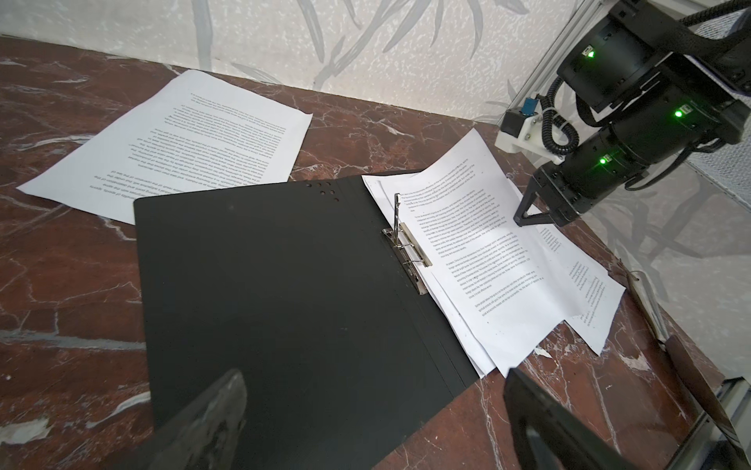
(1) Shifting the gripper to the camera's right: is that moving closer to the folder?
Solution: no
(2) To move the metal spine clip onto the spot of the folder by the shortest path, which way does it go in the image, left or right?
Solution: left
(3) Suppose the metal spine clip stays put and the gripper edges left from the camera's view. Does the gap between them shrink?
Solution: no
